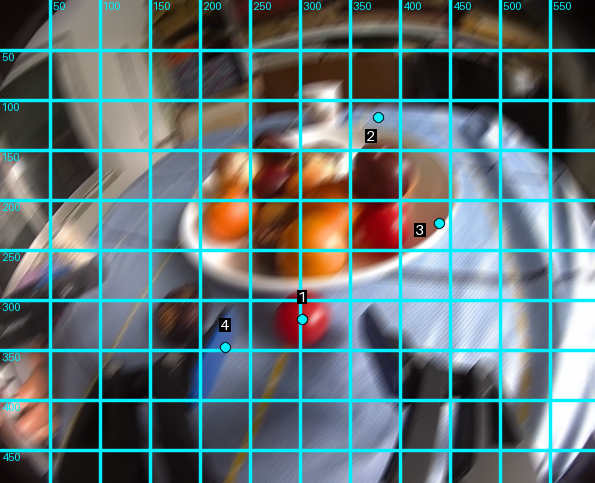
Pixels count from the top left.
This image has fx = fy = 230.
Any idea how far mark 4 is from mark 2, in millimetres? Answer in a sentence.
They're about 446 millimetres apart.
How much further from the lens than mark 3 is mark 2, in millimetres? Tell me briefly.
Approximately 243 millimetres.
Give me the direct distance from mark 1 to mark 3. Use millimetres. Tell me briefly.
Best guess: 101 millimetres.
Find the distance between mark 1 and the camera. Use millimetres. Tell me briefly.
115 millimetres, roughly.
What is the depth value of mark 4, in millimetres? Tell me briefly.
Estimated at 100 millimetres.
